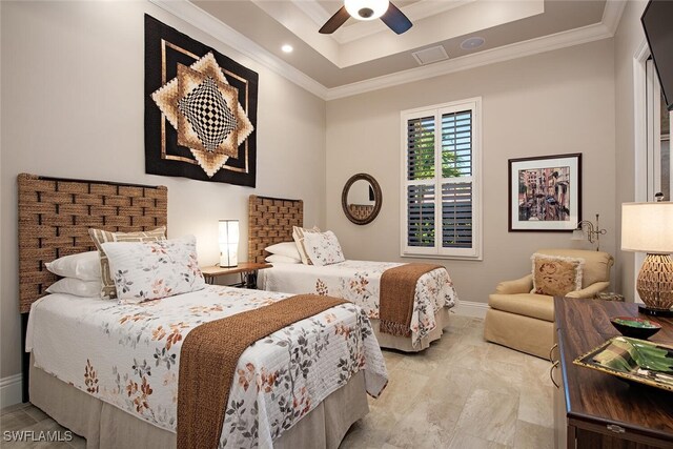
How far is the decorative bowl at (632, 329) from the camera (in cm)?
127.3
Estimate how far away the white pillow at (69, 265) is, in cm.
215.8
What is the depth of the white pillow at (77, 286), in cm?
212.7
